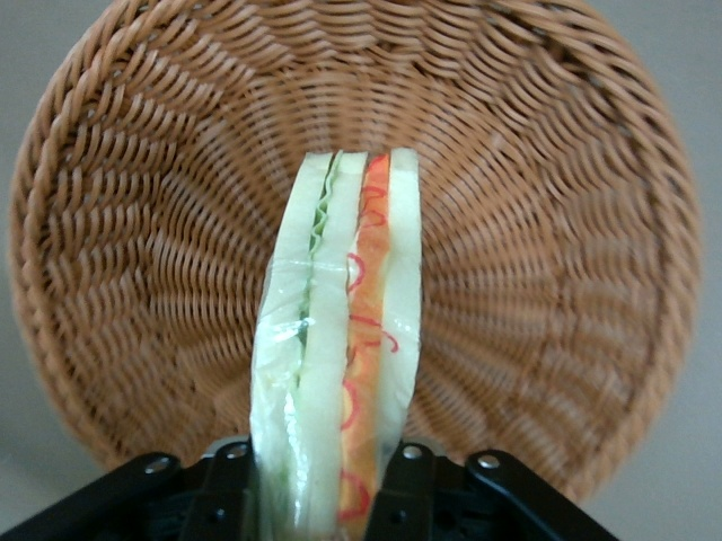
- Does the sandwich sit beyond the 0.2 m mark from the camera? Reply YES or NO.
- NO
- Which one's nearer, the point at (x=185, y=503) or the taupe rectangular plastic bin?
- I don't see the taupe rectangular plastic bin anywhere in the frame.
